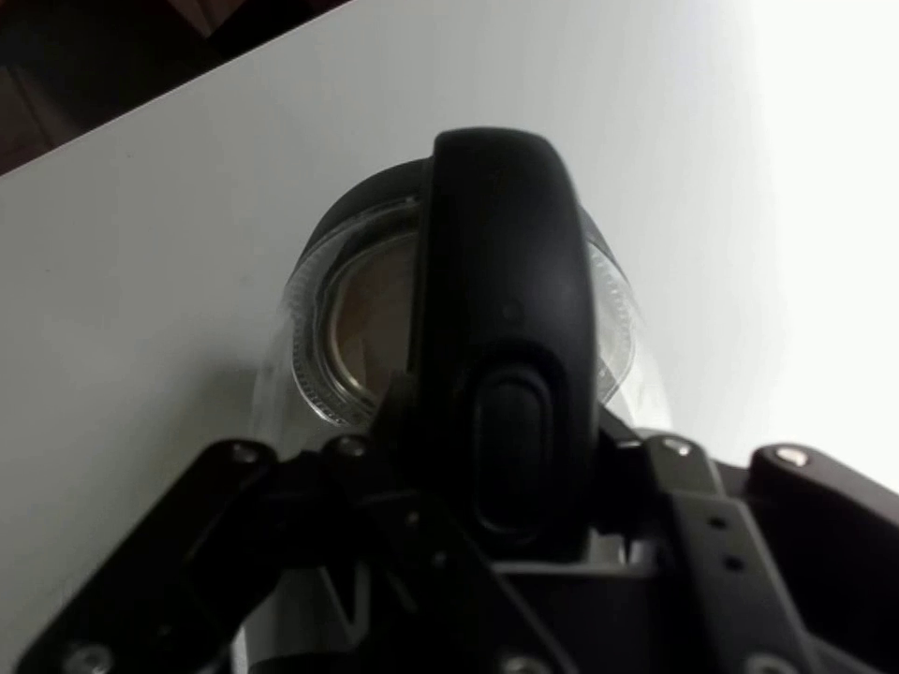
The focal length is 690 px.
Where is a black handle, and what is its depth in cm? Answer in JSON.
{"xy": [504, 343], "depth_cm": 13.3}
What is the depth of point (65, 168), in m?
0.369
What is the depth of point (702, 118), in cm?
36.1
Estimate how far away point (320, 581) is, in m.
0.123
